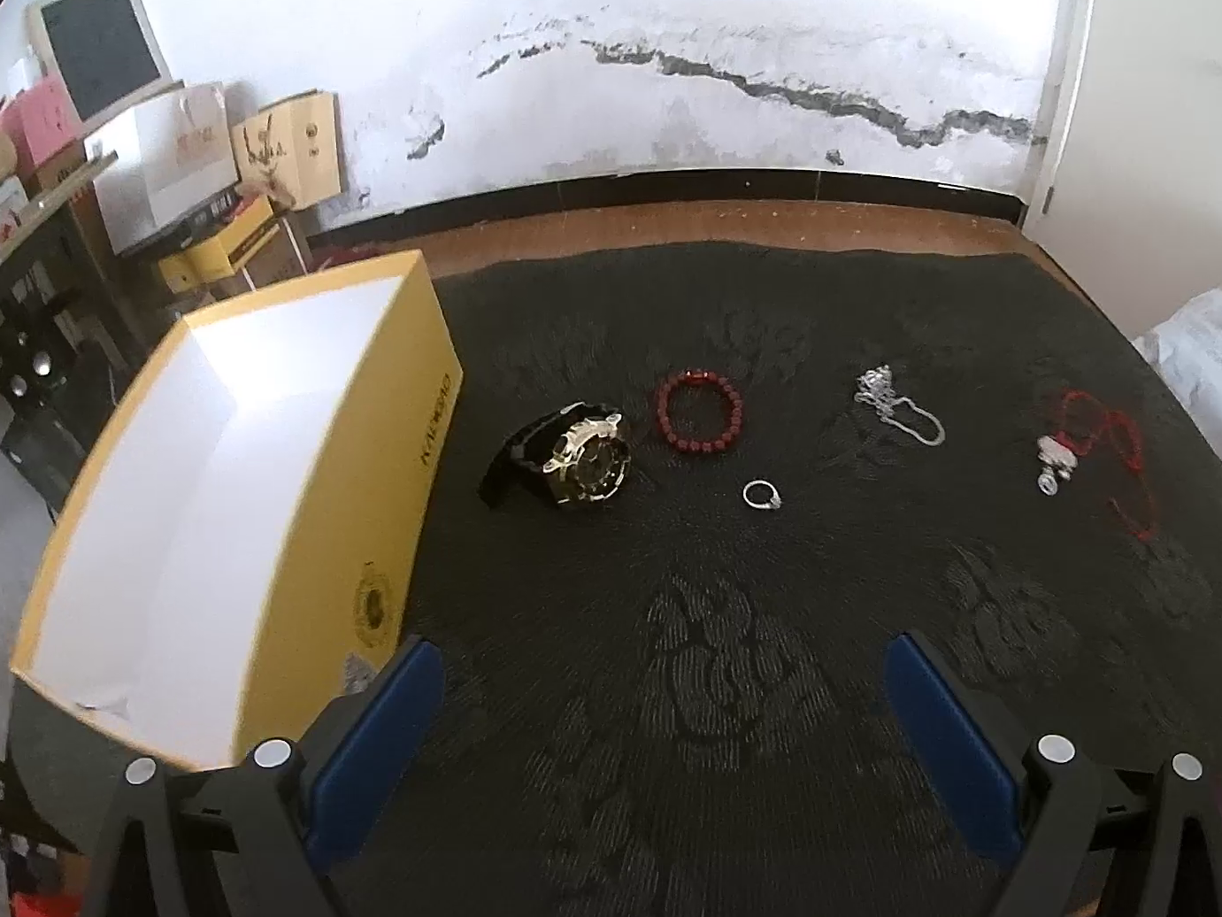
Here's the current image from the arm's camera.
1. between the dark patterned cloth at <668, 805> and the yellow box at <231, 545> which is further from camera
the yellow box
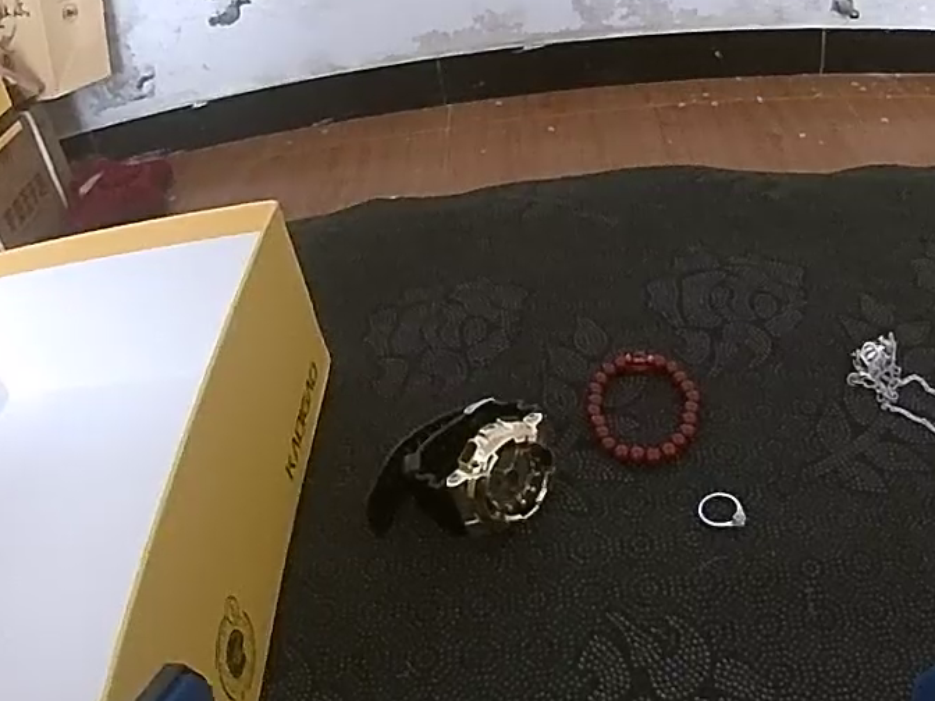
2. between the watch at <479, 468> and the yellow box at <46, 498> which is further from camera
the yellow box
